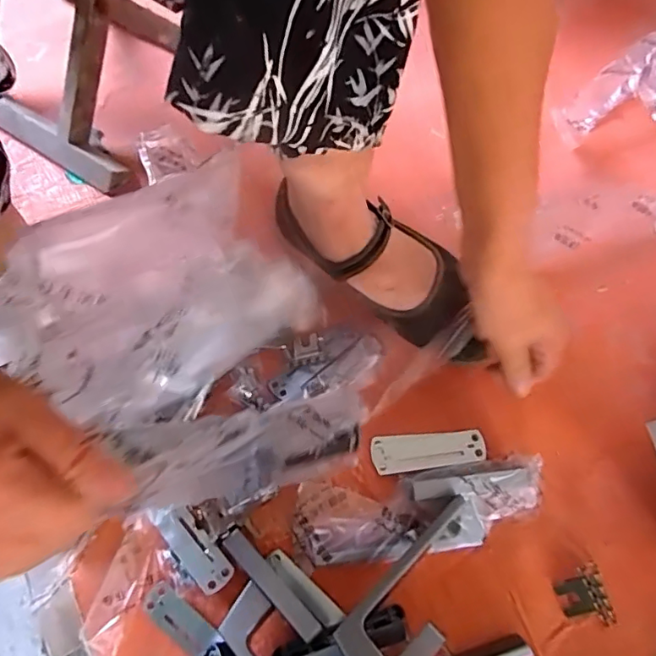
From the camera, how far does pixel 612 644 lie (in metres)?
0.395

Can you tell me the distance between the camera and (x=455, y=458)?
45.8 centimetres

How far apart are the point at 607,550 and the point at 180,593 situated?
33.8 cm

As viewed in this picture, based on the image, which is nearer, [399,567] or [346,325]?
[399,567]

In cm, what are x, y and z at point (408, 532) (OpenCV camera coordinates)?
(6.3, 15.9, 41.1)

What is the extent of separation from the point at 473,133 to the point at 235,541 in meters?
0.336

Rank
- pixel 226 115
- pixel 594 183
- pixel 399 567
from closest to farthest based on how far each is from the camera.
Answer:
pixel 226 115 < pixel 399 567 < pixel 594 183

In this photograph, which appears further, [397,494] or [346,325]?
[346,325]

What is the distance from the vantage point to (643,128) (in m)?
0.604

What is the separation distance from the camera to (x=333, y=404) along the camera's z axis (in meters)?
0.372

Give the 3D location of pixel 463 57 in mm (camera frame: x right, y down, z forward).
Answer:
(80, -159, 312)

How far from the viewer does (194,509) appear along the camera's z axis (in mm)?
428

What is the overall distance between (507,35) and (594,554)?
381 mm

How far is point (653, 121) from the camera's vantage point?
1.996 feet

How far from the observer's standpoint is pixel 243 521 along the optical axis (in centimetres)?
43.0

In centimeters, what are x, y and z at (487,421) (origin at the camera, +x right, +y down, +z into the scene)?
(14.2, 8.4, 47.3)

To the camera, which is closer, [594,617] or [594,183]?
[594,617]

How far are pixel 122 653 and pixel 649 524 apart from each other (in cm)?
42.6

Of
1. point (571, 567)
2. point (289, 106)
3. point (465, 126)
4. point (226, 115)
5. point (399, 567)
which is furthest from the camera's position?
point (571, 567)

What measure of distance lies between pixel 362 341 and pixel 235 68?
29.0 cm

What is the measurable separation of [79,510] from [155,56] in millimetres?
654

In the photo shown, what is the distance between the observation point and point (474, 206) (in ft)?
1.144

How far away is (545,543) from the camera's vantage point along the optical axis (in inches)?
16.92
